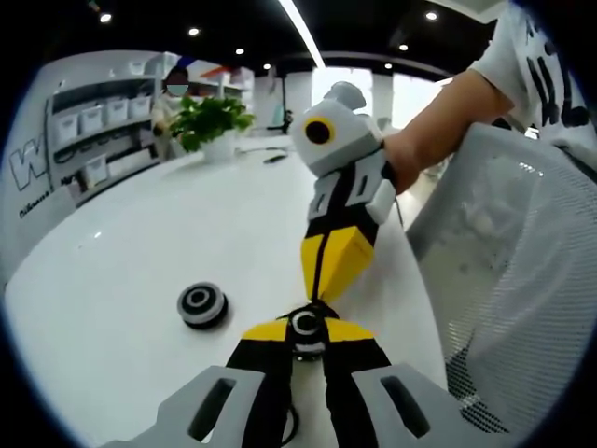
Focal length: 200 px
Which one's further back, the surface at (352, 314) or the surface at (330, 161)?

surface at (330, 161)

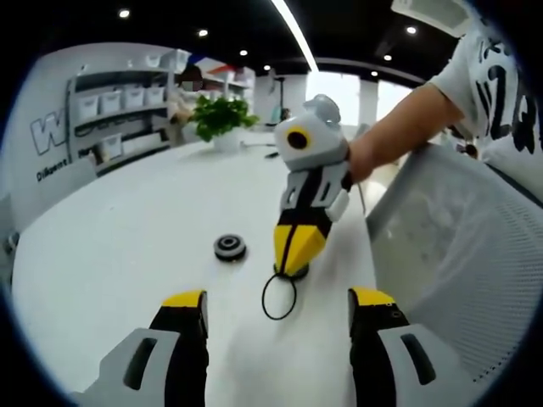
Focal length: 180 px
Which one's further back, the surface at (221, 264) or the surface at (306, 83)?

surface at (306, 83)

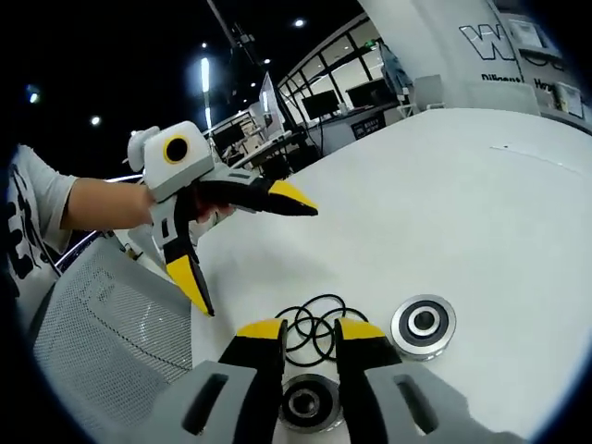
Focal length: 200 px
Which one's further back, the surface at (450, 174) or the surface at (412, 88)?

surface at (412, 88)

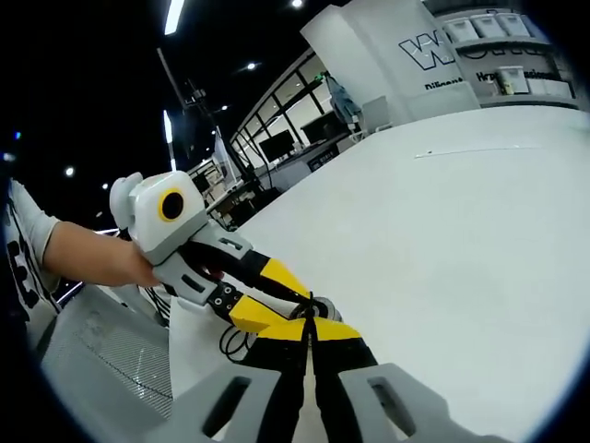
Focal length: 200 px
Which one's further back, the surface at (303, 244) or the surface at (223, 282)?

surface at (303, 244)

